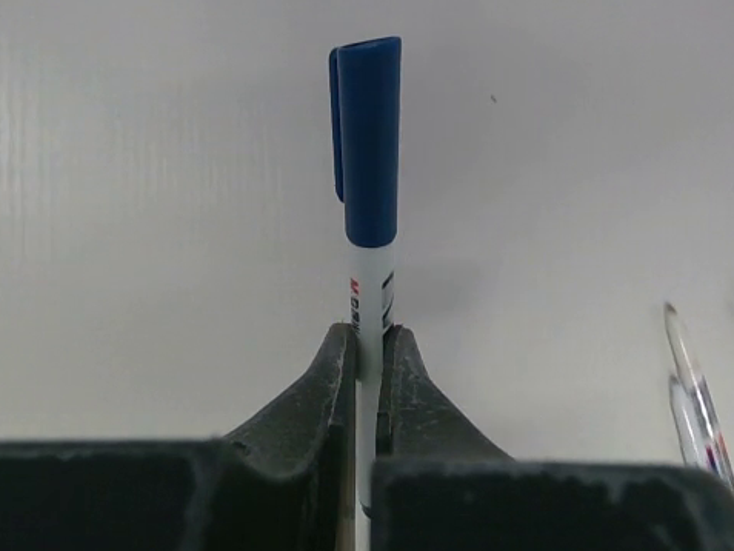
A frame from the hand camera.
(1) Who's closer to the camera, the surface at x=623, y=182 or the surface at x=259, y=122?
[1] the surface at x=259, y=122
[2] the surface at x=623, y=182
Solution: 1
(2) Who's closer to the camera, the surface at x=574, y=250 or the surface at x=125, y=287?
[1] the surface at x=574, y=250
[2] the surface at x=125, y=287
Solution: 2
(3) Depth of the surface at x=16, y=117 from the viewer?
[1] 44.3 cm
[2] 21.3 cm
Solution: 2
